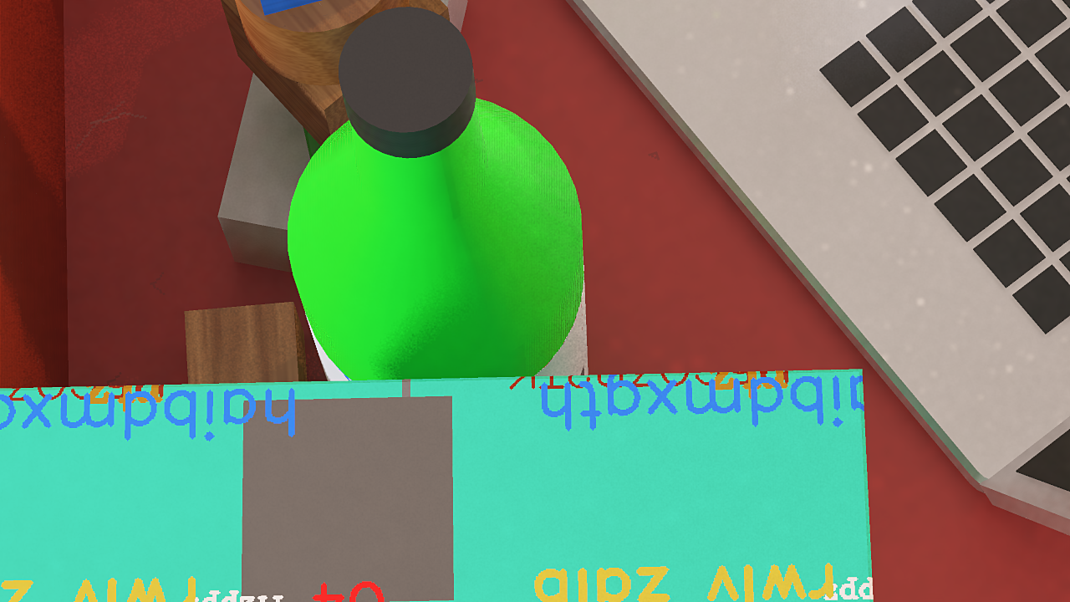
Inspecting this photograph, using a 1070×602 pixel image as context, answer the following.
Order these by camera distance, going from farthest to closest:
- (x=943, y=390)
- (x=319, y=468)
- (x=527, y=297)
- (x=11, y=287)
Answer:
(x=943, y=390), (x=11, y=287), (x=527, y=297), (x=319, y=468)

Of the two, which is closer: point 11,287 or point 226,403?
point 226,403

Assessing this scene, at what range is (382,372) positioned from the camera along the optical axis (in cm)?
82.3

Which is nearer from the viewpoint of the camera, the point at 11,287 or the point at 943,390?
the point at 11,287

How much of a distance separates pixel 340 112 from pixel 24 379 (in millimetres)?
120

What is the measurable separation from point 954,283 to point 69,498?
394 millimetres

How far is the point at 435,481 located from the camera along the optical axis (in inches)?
26.82

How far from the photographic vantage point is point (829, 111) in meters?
1.017

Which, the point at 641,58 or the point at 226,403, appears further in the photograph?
the point at 641,58

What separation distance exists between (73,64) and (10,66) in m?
0.104

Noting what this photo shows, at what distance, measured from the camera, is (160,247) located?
102.2 centimetres

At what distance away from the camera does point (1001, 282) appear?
3.274ft

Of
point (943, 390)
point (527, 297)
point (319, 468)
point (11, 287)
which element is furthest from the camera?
point (943, 390)

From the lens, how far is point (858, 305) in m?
0.998

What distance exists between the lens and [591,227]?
1020 millimetres

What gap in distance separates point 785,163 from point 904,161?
0.038 m

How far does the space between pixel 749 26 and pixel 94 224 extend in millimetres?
218

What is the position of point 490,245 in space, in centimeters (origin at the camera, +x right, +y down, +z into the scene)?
(-1.1, -1.4, 78.6)

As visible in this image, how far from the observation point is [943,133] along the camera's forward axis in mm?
1014

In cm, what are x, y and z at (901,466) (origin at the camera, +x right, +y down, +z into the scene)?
(11.4, 5.1, 99.5)

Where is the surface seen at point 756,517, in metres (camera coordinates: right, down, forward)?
(0.047, 0.046, 0.677)

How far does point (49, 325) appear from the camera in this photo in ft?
3.214

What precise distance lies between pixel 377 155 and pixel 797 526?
13.5 cm
